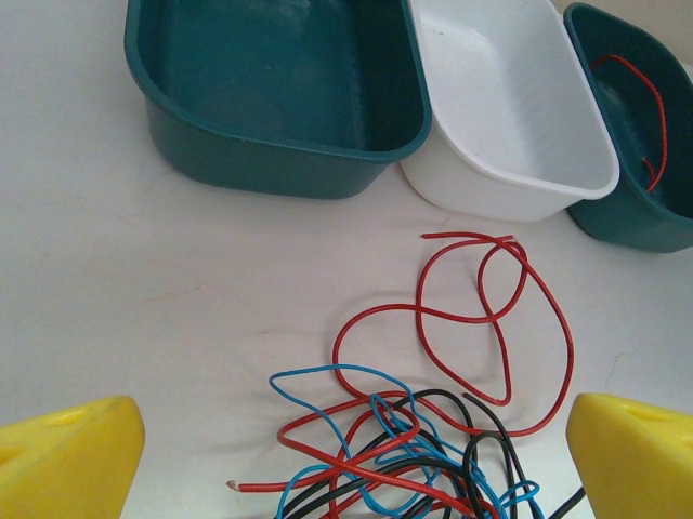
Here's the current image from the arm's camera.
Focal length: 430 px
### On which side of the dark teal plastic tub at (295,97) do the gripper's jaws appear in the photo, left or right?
right

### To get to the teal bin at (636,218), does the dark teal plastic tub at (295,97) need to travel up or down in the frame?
down

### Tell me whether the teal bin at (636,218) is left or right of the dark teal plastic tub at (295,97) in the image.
right

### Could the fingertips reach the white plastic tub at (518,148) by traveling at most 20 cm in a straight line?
No.

